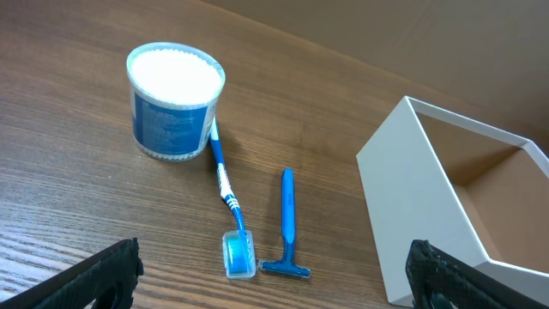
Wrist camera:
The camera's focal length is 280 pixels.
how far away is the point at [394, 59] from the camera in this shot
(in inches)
about 23.5 inches

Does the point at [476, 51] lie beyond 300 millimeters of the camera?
yes

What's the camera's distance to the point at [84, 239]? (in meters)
about 0.201 meters

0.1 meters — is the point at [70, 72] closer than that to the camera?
no

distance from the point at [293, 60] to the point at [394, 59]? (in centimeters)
about 24.7 centimeters

